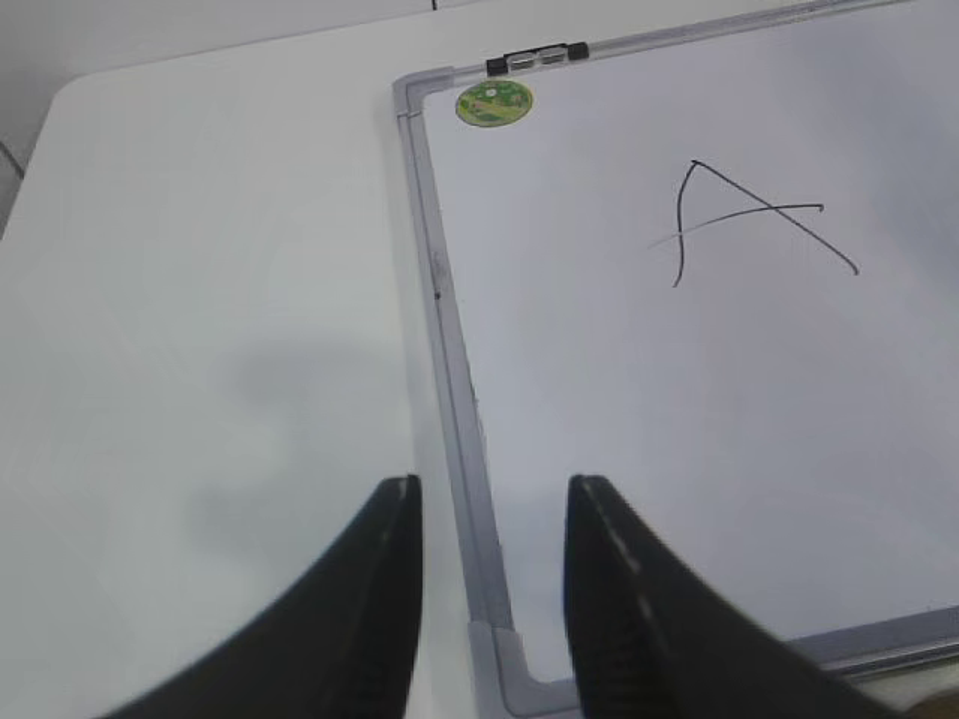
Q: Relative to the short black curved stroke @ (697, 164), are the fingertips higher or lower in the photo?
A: Lower
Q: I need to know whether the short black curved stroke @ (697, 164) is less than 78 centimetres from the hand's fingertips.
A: Yes
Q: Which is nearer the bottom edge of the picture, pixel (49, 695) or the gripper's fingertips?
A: Pixel (49, 695)
